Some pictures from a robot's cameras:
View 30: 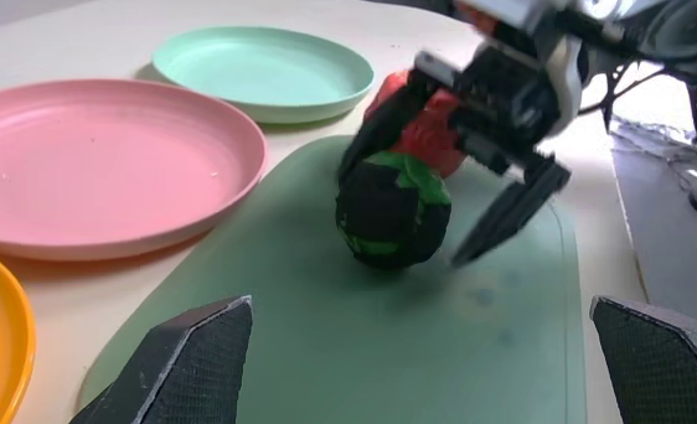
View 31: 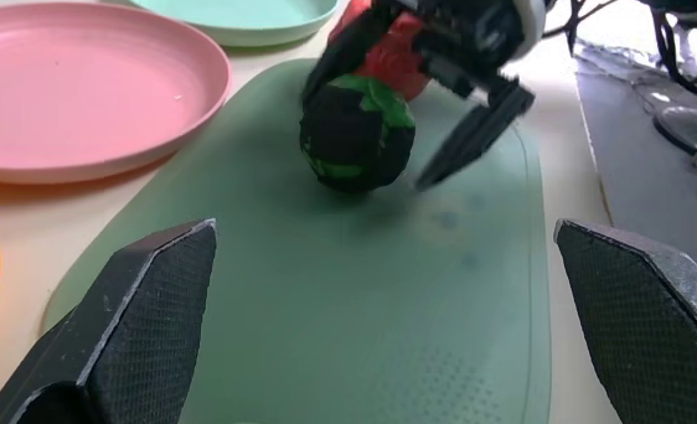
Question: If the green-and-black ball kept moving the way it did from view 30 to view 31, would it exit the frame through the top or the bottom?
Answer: the top

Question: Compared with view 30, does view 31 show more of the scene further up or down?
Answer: down

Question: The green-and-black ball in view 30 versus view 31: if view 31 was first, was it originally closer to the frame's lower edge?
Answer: no

